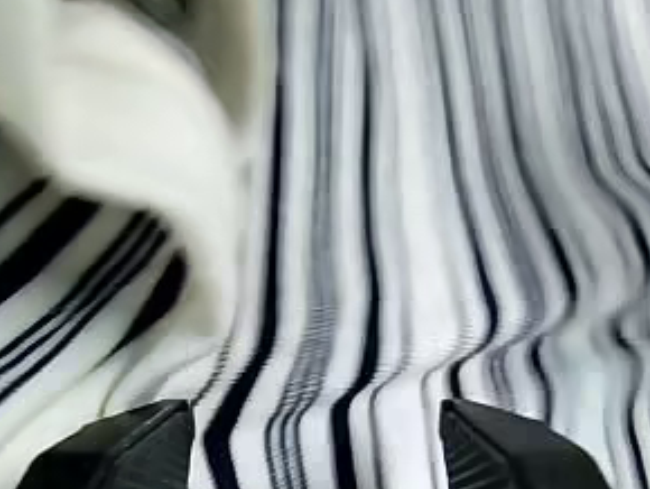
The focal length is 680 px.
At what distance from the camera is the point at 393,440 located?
0.397 ft

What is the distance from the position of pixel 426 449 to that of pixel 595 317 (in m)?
0.058

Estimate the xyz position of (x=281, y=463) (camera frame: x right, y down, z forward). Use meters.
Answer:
(-0.008, 0.037, 0.112)

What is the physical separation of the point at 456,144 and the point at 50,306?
0.099m

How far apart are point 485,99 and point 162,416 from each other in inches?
4.83

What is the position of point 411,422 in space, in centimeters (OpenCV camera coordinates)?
(1.6, 3.4, 12.5)

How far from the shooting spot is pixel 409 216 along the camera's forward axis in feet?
0.497

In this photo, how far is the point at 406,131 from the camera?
0.162m

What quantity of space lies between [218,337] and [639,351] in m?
0.097

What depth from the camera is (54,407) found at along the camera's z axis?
0.104m

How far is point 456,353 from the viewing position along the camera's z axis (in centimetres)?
14.0

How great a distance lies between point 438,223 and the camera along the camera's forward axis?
153mm

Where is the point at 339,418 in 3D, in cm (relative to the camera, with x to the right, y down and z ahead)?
(0.3, 3.1, 12.1)

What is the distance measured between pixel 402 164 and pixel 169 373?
73 millimetres

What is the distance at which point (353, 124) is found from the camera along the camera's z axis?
157 millimetres

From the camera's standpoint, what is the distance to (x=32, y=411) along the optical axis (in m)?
0.102

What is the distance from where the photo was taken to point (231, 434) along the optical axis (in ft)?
0.370
